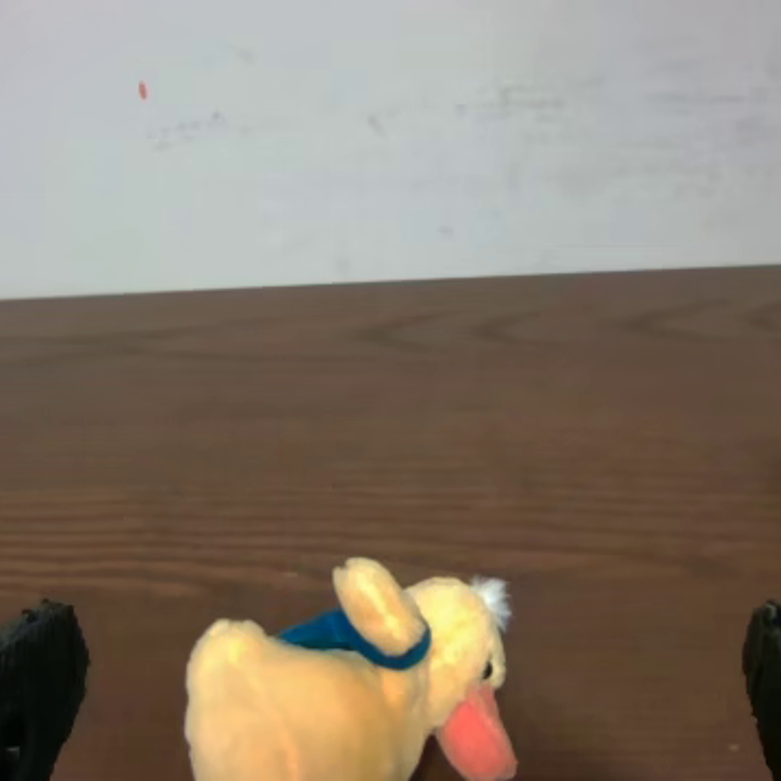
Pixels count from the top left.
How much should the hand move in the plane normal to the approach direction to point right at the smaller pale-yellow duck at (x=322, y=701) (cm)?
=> Move 2.4 centimeters to the left and 10.2 centimeters down.
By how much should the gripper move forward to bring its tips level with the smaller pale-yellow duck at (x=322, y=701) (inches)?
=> Roughly 3.0 inches ahead of the tips.
